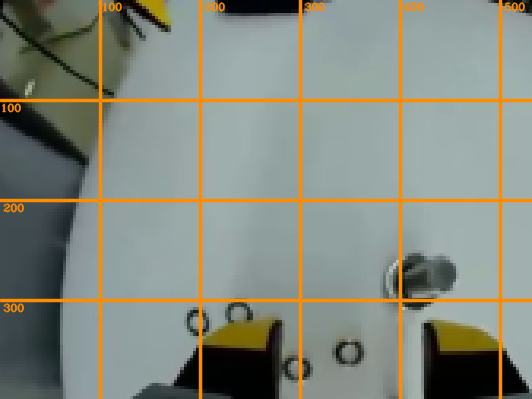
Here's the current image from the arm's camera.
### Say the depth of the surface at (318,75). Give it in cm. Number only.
25.0

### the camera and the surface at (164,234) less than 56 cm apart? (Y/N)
Y.

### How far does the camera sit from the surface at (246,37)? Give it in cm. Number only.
28.2

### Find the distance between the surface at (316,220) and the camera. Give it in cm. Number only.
20.9

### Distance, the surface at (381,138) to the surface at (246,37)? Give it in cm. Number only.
17.1

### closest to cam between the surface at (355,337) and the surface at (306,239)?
surface at (355,337)

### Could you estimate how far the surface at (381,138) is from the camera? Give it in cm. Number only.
22.1

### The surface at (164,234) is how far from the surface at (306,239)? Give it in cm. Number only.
10.6

